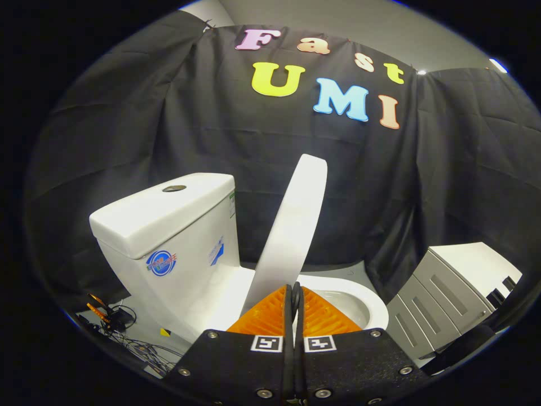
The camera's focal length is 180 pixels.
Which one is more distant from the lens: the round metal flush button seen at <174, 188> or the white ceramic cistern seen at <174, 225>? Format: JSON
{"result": "round metal flush button"}
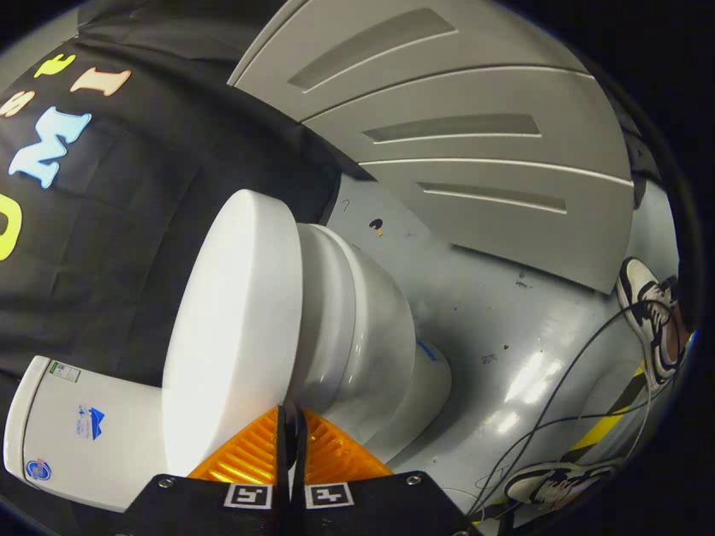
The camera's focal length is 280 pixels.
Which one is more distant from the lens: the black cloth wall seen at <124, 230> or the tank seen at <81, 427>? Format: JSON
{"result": "black cloth wall"}
